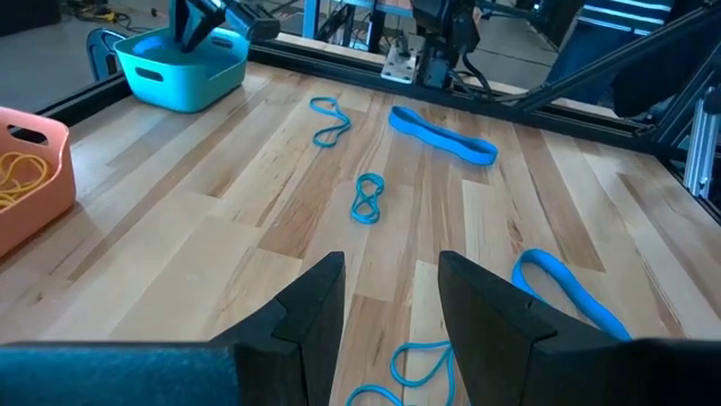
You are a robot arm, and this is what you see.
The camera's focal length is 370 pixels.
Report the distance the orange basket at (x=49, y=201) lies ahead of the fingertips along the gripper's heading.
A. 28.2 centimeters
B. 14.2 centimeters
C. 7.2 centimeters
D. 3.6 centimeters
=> B
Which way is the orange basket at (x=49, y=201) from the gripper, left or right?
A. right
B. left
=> B
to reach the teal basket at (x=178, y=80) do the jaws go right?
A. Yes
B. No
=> B
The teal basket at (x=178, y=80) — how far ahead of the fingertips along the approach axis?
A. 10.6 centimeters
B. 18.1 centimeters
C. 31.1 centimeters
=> C
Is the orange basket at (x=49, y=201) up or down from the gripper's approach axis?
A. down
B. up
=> A
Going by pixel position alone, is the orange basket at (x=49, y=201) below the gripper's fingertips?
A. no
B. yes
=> A
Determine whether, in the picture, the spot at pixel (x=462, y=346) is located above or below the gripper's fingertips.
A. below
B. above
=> A
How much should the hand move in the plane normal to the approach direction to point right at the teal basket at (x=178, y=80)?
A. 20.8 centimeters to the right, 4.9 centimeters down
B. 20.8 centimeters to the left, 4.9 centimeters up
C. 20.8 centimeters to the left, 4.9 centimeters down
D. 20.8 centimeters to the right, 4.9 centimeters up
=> B
